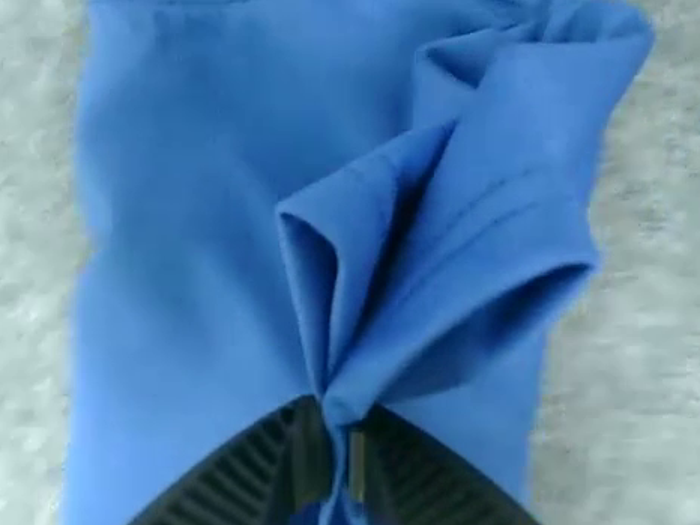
1. In this picture, how far from the camera is pixel x=544, y=142?
Pixel x=544, y=142 sits about 0.134 m away.
2. Depth estimate for pixel x=150, y=75, please.
Roughly 0.175 m.
3. Work out whether pixel x=651, y=2 or pixel x=193, y=512 is the more distant one.
Pixel x=651, y=2 is farther.
4. what's the gap in depth from pixel x=203, y=510 to the blue shirt at pixel x=196, y=208
Around 0.075 m deeper.
5. how far away is the blue shirt at pixel x=196, y=208 from pixel x=150, y=75
I get 0.035 m.
6. I want to know how far pixel x=131, y=215 is from the camera.
It's 0.174 m away.
7. Give me the depth of pixel x=242, y=232.
0.171 m or so.
